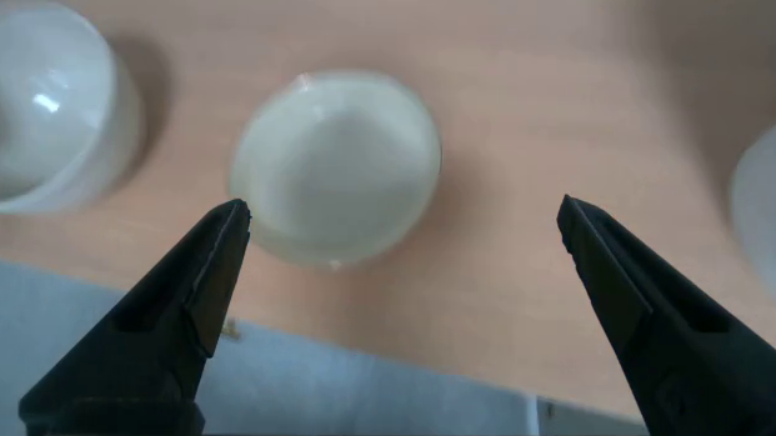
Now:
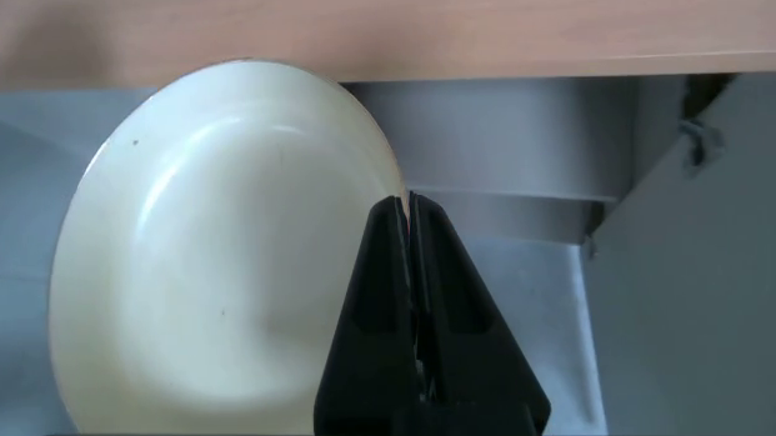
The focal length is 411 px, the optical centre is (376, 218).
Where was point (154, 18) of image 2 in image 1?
[102, 209]
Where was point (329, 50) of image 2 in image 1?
[292, 312]
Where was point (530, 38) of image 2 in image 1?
[517, 356]
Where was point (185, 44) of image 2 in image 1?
[131, 256]
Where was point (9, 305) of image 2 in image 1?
out of view
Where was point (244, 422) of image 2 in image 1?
out of view
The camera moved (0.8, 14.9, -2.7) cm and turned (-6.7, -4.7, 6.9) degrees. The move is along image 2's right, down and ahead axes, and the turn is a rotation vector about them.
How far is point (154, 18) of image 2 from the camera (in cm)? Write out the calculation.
In image 1: (102, 209)
Lens distortion: small
With the camera's turn undone = (102, 209) rotated by (6.7, 4.7, -6.9) degrees = (145, 192)
Disparity in y = 192 − 18 = 174 px
Pixels from centre = 192 − 218 = -26 px
Depth = (focal length × move down − pixels from centre × move ahead) ÷ disparity = (411 × 14.9 − (-26) × (-2.7)) ÷ 174 = (6123.9 − 70.2) ÷ 174 = 6053.7 ÷ 174 = 34.8 cm
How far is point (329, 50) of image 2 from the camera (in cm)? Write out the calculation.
In image 1: (292, 312)
Lens distortion: small
With the camera's turn undone = (292, 312) rotated by (6.7, 4.7, -6.9) degrees = (337, 269)
Disparity in y = 269 − 50 = 219 px
Pixels from centre = 269 − 218 = 51 px
Depth = (focal length × move down − pixels from centre × move ahead) ÷ disparity = (411 × 14.9 − 51 × (-2.7)) ÷ 219 = (6123.9 − (-137.7)) ÷ 219 = 6261.6 ÷ 219 = 28.6 cm
